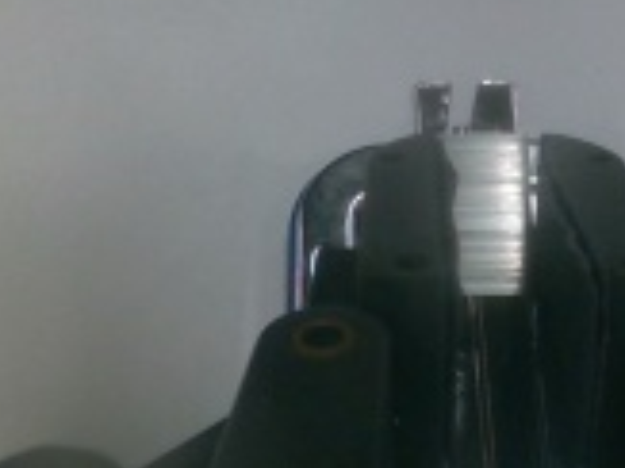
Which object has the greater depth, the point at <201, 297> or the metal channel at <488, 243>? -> the point at <201, 297>
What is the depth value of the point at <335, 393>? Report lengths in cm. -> 6.5cm
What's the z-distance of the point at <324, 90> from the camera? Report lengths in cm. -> 16.7cm
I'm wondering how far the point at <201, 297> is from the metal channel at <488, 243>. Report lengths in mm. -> 74mm
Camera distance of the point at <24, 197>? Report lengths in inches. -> 6.5in
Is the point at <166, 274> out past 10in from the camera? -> no
